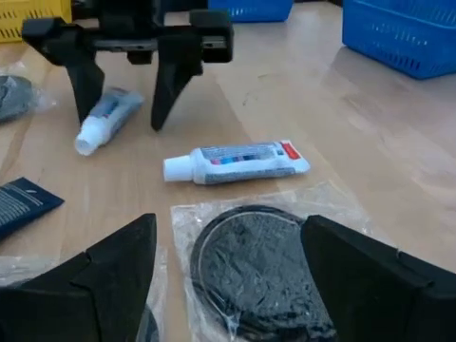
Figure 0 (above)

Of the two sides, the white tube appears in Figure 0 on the left.
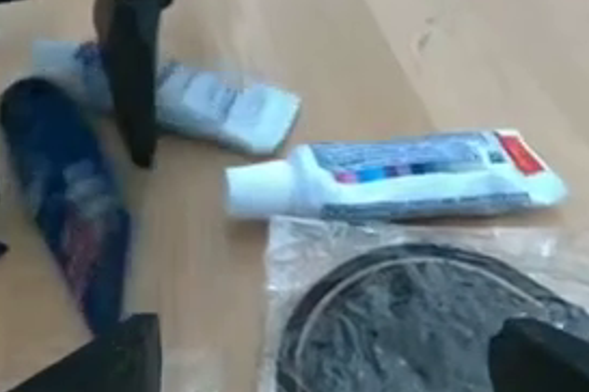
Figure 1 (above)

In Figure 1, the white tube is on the right.
